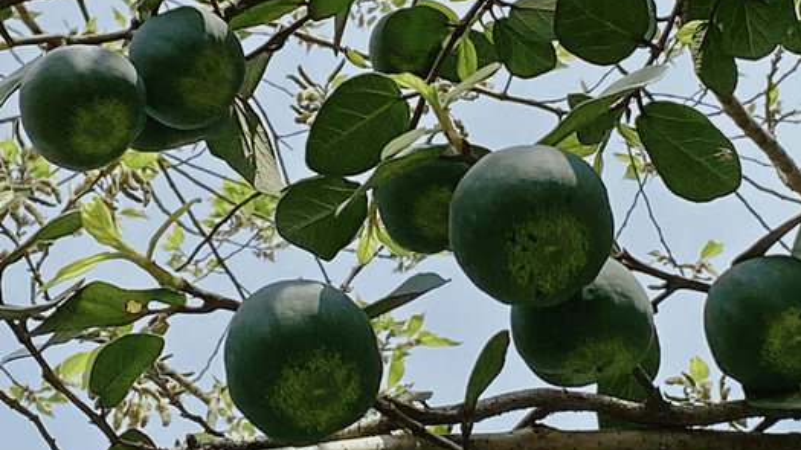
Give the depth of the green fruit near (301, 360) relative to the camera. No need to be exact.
72 cm
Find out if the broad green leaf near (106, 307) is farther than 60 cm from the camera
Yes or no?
yes
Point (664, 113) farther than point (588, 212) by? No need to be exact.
17 cm
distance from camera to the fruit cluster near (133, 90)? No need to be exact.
79 cm
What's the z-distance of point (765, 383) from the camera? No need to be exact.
80 cm
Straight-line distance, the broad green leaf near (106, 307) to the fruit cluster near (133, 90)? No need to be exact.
12 cm
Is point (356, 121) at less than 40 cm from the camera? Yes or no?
no
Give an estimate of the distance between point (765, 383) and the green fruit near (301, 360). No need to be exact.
26 cm
